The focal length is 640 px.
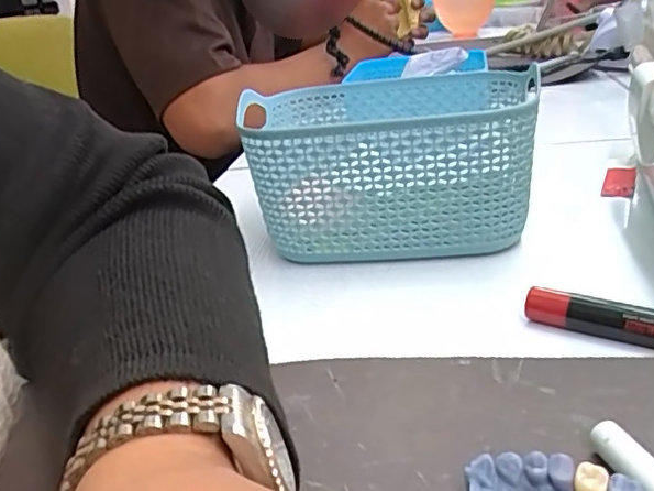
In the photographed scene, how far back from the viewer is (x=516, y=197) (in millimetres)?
339

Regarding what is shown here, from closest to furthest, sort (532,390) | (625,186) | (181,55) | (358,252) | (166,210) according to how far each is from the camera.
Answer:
(532,390), (166,210), (358,252), (625,186), (181,55)

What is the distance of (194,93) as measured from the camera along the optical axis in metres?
0.69

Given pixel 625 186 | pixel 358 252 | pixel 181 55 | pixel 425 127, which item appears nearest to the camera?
pixel 425 127

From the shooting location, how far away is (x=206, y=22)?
2.302 feet

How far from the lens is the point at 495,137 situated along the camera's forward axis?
1.037ft

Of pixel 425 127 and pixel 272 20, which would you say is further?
pixel 272 20

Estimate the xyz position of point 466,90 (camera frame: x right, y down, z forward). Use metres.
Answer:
(0.093, -0.103, 0.421)

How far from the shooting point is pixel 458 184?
1.087 feet

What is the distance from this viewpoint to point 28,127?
0.25m

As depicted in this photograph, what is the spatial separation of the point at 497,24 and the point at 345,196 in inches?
44.23

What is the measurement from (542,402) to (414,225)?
135mm

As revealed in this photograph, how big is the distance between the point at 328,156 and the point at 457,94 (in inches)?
5.37

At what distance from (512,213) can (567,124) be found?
48.9 cm

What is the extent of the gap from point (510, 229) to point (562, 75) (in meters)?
0.51

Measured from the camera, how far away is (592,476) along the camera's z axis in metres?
0.18

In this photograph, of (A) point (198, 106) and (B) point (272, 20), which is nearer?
(A) point (198, 106)

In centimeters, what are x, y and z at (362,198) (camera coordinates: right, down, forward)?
(1.9, -2.5, 34.2)

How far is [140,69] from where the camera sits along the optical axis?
72.0 cm

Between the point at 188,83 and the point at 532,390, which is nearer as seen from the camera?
the point at 532,390

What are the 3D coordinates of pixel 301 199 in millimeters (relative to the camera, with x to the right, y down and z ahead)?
(-14, -25, 351)

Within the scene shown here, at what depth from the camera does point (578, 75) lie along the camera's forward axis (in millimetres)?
763

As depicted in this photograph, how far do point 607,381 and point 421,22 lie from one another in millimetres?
769
